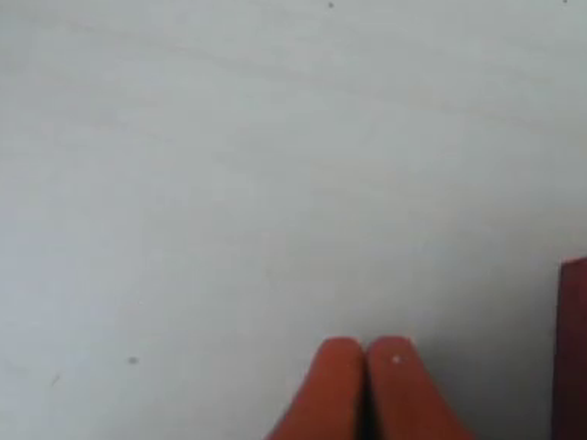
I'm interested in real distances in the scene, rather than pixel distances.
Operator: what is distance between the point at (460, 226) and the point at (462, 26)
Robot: I get 0.039 m.
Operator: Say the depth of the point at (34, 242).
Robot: It's about 0.128 m away.
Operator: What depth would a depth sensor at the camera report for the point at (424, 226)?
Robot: The depth is 0.135 m.
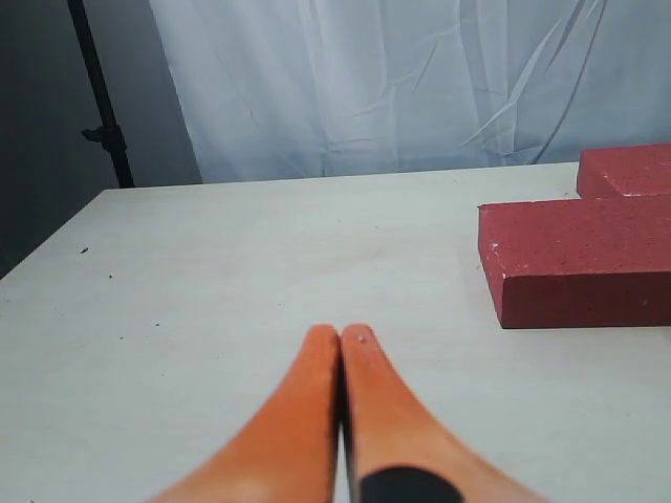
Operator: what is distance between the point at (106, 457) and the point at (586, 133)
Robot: I get 0.665 m.
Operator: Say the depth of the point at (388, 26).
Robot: It's about 0.650 m away.
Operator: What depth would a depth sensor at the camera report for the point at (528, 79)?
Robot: The depth is 0.670 m.
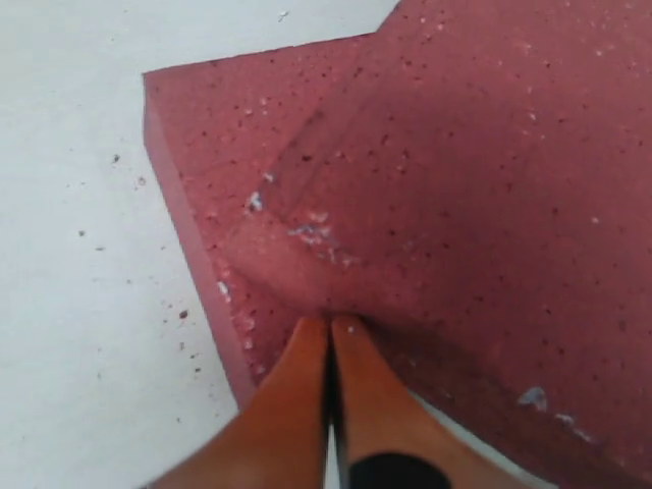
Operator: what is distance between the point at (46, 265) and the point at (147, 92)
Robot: I get 0.070 m.
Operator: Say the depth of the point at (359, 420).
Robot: It's about 0.074 m away.
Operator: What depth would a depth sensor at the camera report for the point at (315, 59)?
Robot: The depth is 0.172 m.
